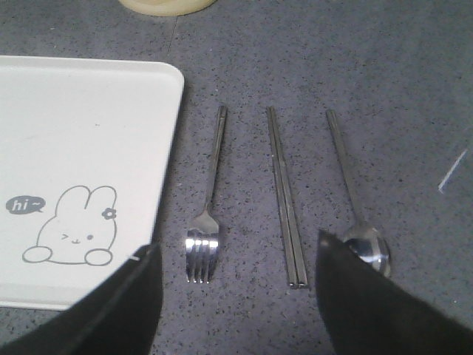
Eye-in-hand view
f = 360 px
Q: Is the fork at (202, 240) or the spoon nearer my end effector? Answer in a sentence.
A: Of the fork at (202, 240) and the spoon, the one closer to the gripper's fingertips is the fork.
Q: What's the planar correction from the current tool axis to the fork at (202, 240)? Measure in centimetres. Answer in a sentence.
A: Aligning the claw with the fork at (202, 240) in the end effector's frame takes 2.9 centimeters left and 8.1 centimeters down.
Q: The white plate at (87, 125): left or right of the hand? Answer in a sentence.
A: From the hand's current position, the white plate is to the left.
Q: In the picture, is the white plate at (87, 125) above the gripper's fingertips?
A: Yes.
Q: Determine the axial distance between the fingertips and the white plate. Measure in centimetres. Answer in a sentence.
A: In the gripper's forward direction, the gap from the tips to the white plate measures 25.5 centimeters.
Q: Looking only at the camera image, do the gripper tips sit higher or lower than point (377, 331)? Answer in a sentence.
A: The gripper tips are higher in the camera image.
